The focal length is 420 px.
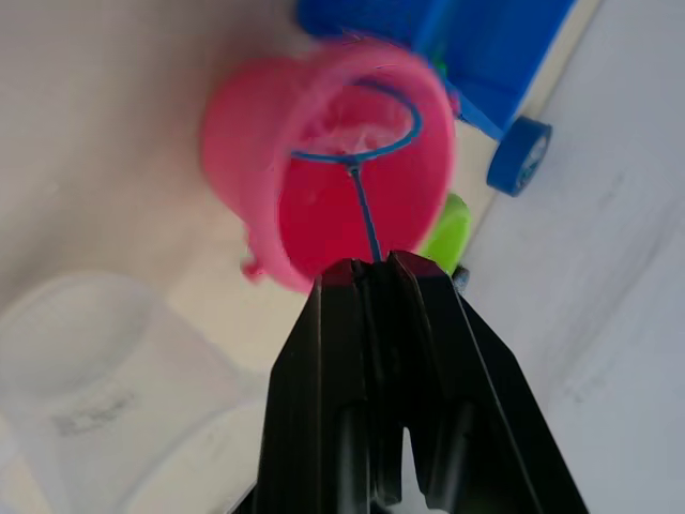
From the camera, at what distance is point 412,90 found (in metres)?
0.182

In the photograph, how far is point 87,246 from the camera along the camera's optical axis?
194mm

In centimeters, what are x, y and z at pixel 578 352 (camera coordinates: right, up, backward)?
(39.3, -16.5, -69.2)

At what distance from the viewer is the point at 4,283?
17.4 cm

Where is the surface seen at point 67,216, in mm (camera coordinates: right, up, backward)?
(-120, 16, -181)

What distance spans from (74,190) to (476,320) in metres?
0.179

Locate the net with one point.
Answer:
[356,120]

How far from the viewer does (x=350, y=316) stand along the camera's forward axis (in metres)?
0.066

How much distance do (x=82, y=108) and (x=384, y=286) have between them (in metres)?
0.155

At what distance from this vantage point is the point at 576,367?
69.5 cm

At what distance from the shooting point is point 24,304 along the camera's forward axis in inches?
7.25

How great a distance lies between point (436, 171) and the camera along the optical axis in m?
0.202

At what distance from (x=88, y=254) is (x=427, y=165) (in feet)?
0.546

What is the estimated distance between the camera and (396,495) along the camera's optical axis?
6.8 centimetres
